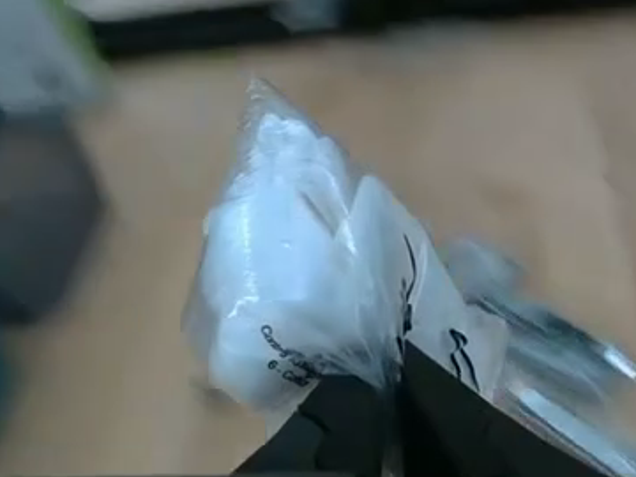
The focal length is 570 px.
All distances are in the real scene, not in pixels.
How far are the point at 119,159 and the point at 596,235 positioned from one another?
0.37m

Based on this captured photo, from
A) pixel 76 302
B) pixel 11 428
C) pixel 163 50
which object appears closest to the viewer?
pixel 11 428

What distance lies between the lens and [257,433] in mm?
290

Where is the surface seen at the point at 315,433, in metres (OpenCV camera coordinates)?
(0.000, 0.023, 0.067)

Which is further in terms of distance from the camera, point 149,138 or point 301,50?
point 301,50

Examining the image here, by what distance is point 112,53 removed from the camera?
0.60 metres

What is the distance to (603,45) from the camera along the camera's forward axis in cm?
45.5

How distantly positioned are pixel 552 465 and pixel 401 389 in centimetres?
2.9

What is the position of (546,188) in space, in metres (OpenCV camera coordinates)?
(0.146, -0.032, 0.365)

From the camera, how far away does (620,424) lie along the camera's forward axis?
25.6 cm

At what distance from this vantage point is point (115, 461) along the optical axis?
0.29 m

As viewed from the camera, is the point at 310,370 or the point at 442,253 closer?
the point at 310,370

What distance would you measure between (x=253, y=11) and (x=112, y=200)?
255mm

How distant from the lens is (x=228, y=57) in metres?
0.56

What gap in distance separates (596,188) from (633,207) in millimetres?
26

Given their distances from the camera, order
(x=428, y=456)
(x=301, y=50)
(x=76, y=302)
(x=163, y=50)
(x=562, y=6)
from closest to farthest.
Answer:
(x=428, y=456) → (x=76, y=302) → (x=562, y=6) → (x=301, y=50) → (x=163, y=50)

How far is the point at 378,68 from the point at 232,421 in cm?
32.7

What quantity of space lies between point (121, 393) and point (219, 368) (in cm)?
25.6

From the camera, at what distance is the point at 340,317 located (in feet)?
0.31

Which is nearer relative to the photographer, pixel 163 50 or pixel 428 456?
pixel 428 456

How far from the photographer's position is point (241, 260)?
100 mm

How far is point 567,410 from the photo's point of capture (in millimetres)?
262

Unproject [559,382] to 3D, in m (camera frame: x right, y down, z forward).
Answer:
(0.117, 0.070, 0.274)
